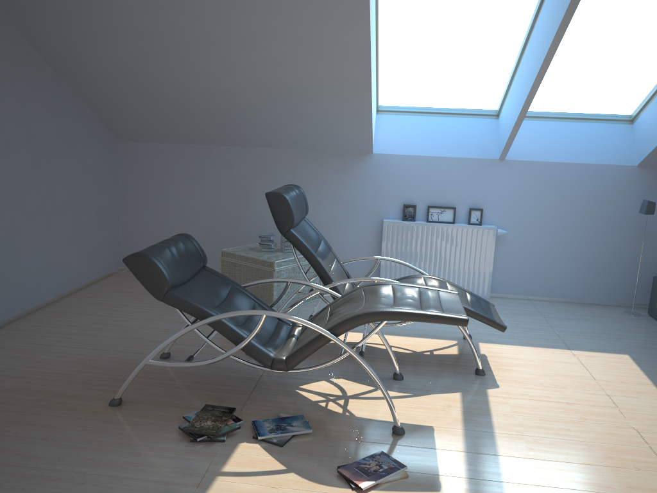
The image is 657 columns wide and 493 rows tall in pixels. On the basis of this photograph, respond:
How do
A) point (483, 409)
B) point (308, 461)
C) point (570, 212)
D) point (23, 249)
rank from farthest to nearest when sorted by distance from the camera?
point (570, 212) → point (23, 249) → point (483, 409) → point (308, 461)

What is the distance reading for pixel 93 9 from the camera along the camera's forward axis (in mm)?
4305

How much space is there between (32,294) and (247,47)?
2.89 metres

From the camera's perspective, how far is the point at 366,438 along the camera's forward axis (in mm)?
3208

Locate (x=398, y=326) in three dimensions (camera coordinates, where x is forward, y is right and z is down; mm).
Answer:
(5157, 631, 724)

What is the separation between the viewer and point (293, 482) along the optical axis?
278cm

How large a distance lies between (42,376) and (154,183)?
313 centimetres

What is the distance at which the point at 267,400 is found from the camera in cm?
361

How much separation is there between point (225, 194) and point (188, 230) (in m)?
0.62

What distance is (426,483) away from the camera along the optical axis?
111 inches

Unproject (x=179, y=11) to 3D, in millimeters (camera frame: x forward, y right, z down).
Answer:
(4224, -1107, -1746)

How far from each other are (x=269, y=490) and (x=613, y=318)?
14.3 ft

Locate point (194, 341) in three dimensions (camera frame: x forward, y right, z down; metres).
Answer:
(4.57, -1.08, 0.76)

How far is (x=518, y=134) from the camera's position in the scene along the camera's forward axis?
6089 millimetres

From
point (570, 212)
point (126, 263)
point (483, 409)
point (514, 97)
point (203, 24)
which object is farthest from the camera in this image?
point (570, 212)

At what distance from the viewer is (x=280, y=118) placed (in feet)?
18.4

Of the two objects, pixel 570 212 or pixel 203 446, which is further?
pixel 570 212

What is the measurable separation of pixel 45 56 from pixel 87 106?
2.72 ft

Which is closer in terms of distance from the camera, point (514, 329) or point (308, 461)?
point (308, 461)

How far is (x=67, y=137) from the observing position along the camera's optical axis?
5.46 m

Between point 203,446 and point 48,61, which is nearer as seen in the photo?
point 203,446

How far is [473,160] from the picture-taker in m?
6.04

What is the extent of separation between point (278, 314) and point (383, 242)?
3116 millimetres
